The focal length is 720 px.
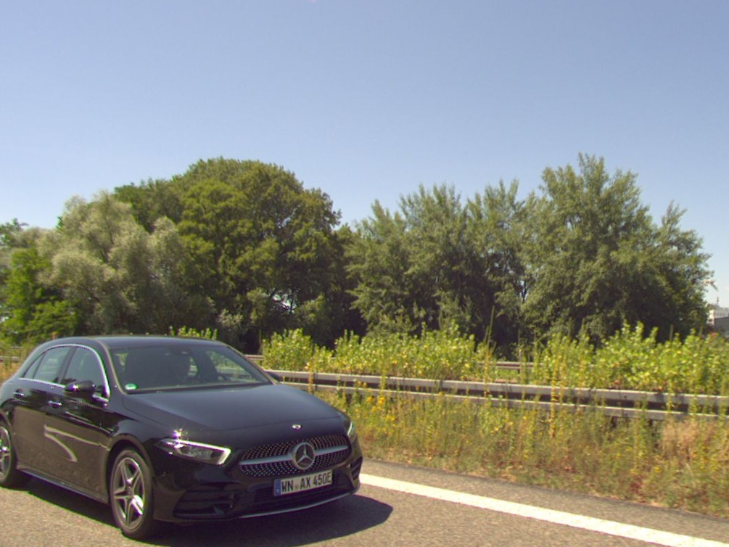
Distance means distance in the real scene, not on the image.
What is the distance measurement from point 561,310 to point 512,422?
3125cm

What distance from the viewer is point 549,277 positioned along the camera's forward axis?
35407mm

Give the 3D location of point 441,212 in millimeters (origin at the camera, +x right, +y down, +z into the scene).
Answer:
(4890, -3672, 45093)

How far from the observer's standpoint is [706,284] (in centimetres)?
3771

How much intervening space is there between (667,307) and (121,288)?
6071 cm

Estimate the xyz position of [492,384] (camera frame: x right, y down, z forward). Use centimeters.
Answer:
(166, 139, 915)

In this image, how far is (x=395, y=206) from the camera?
4622 centimetres

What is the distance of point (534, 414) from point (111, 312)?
76.5 meters

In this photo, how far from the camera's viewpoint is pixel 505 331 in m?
43.5

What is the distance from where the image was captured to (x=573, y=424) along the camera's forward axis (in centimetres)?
792

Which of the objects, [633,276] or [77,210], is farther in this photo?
[77,210]

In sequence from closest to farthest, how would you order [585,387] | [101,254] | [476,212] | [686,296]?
[585,387] < [686,296] < [476,212] < [101,254]

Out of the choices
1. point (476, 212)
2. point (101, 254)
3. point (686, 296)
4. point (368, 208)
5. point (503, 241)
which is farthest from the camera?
point (101, 254)

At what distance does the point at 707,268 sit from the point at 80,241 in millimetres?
68524

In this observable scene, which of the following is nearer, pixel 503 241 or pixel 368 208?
pixel 503 241

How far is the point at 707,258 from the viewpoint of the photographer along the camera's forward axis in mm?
38245

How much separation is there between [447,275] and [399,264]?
3.19 meters

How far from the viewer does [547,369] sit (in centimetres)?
896

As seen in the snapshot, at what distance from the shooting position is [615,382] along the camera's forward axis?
788cm

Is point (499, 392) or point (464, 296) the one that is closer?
point (499, 392)

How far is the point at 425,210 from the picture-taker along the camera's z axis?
46.5 metres

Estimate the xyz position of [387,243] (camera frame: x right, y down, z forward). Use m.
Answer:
(1.64, -1.88, 46.76)

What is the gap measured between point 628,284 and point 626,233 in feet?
9.44
